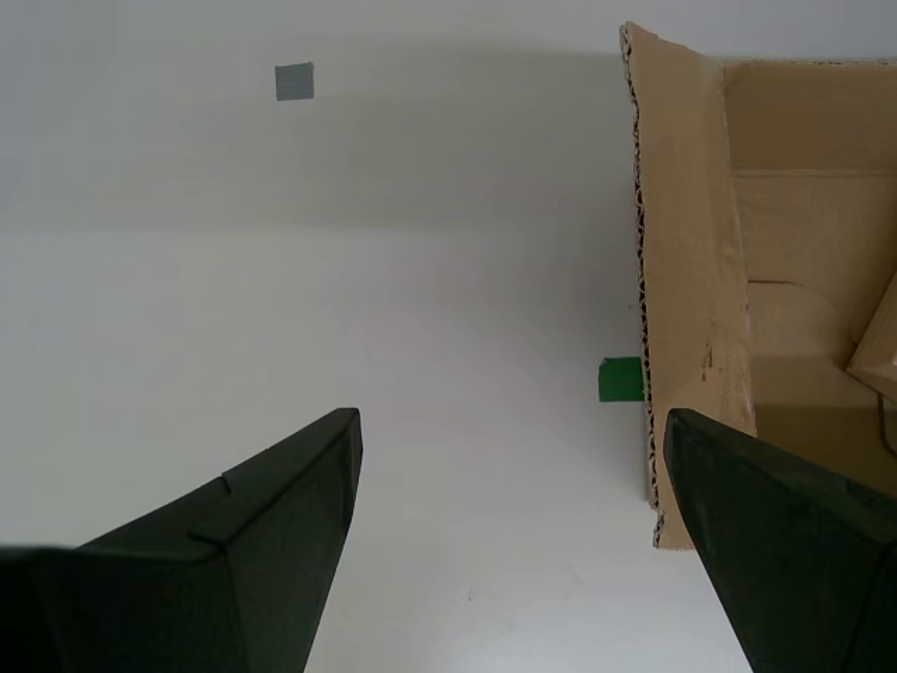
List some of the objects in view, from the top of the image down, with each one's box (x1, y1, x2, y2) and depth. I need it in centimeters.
brown cardboard box: [621, 24, 897, 548], 31.9 cm
green square: [598, 358, 643, 402], 31.7 cm

